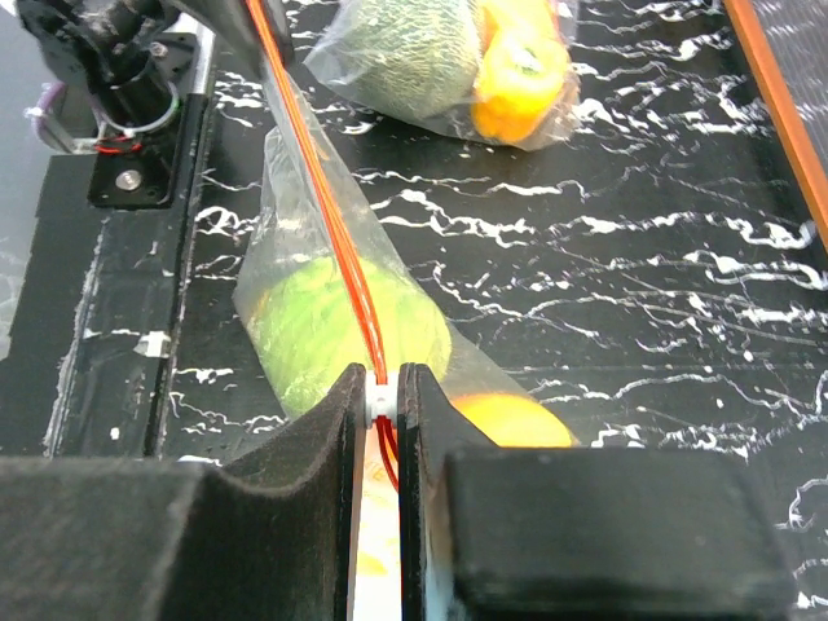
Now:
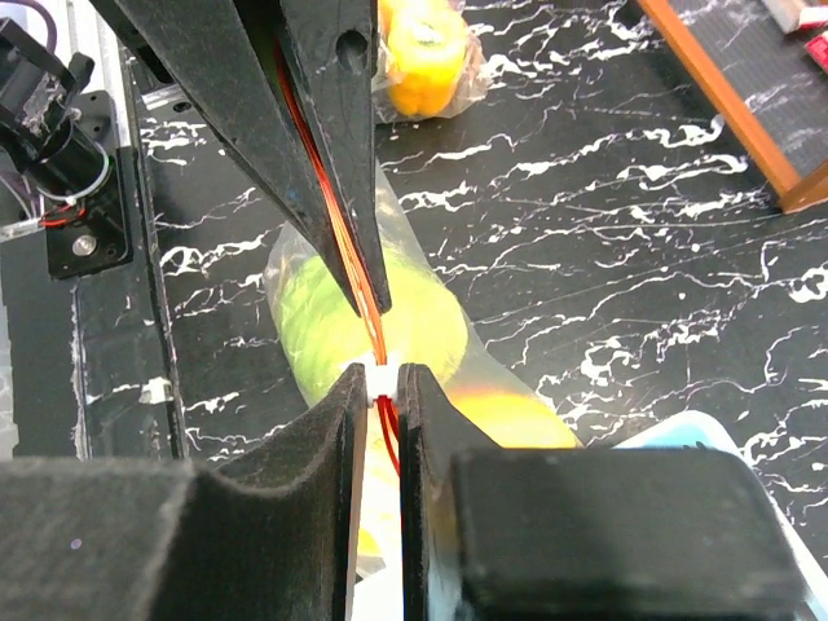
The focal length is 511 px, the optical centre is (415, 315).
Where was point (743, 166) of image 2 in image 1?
[823, 283]
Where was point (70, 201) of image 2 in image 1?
[128, 133]
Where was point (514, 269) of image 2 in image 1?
[549, 324]
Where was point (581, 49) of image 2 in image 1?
[682, 116]
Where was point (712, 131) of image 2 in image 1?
[799, 237]
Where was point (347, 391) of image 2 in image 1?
on the gripper
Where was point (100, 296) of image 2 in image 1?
[128, 234]
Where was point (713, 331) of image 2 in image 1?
[743, 451]
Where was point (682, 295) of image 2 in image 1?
[720, 402]
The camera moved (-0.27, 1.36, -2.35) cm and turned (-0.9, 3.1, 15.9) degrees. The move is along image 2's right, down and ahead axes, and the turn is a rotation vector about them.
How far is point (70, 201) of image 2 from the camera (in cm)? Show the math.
Match in image 1: (128, 133)
Lens distortion: small
Without the rotation = (128, 133) rotated by (0.9, -3.1, -15.9) degrees = (47, 211)
Parallax in x = 47 - 70 = -23 px
Pixels from centre = 47 - 415 = -368 px
Depth = (focal length * move right - pixels from centre * move ahead) / parallax = (511 * (-0.27) - (-368) * (-2.35)) / (-23) = (-137.97 - 864.8) / (-23) = -1002.77 / (-23) = 43.6 cm
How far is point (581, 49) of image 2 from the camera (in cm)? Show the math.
Match in image 1: (682, 116)
Lens distortion: small
Without the rotation = (682, 116) rotated by (0.9, -3.1, -15.9) degrees = (586, 51)
Parallax in x = 586 - 581 = 5 px, too small to triangulate
Depth by eye ~ 51.2 cm
